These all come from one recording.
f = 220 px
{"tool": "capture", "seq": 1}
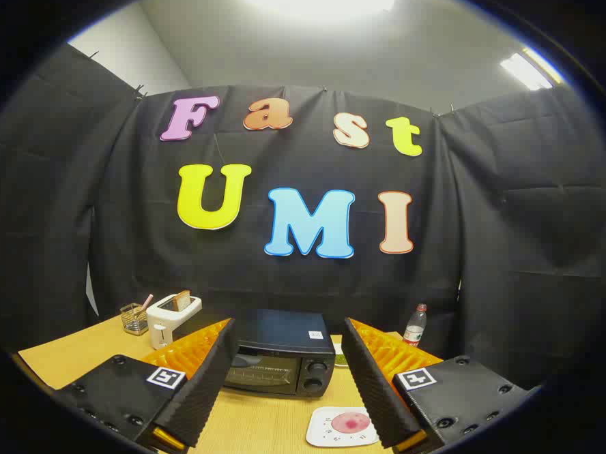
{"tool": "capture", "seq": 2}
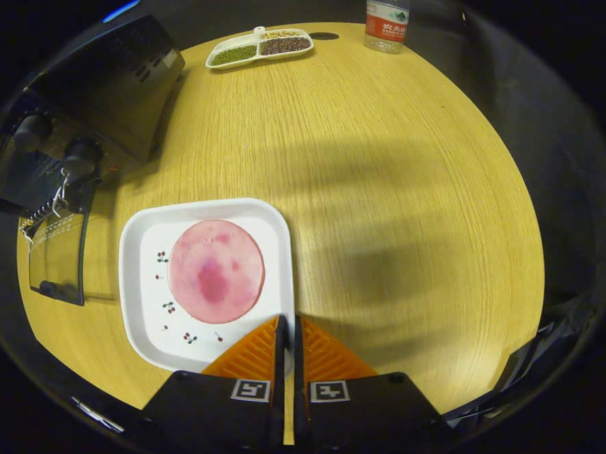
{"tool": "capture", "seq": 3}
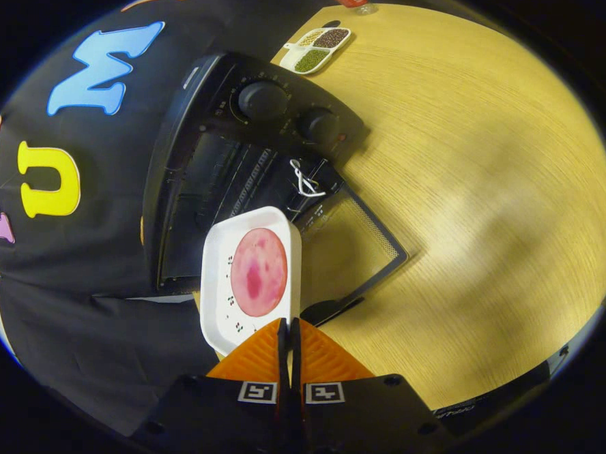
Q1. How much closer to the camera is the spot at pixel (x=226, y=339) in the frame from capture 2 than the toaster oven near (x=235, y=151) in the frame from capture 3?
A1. 188mm.

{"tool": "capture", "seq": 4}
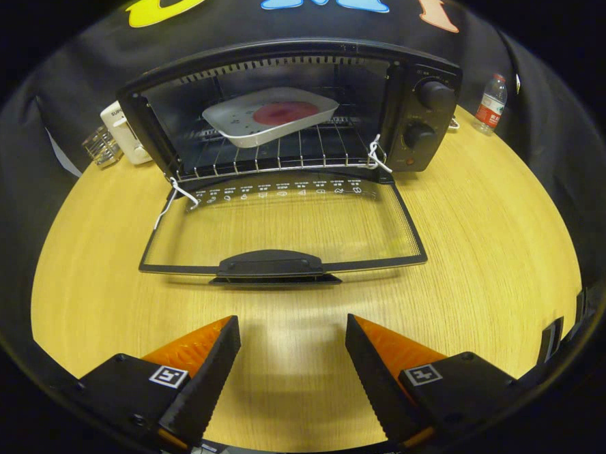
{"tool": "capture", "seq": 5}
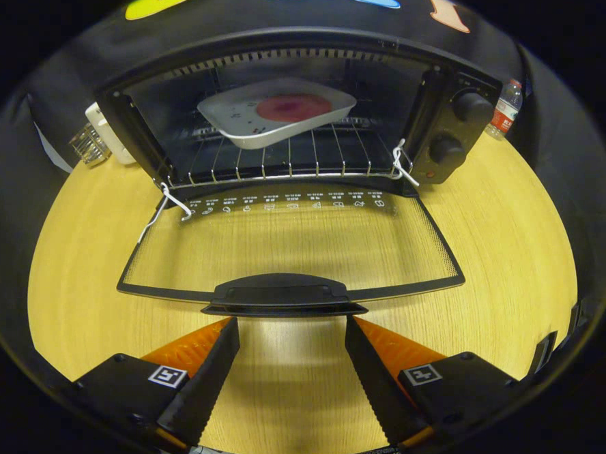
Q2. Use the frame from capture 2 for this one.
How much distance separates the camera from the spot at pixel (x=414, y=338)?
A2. About 122mm.

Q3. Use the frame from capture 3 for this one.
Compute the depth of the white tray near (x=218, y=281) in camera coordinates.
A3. About 229mm.

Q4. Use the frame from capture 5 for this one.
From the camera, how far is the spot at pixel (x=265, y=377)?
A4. About 141mm.

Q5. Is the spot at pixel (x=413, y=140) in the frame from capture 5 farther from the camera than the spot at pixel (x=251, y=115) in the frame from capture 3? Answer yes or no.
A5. Yes.

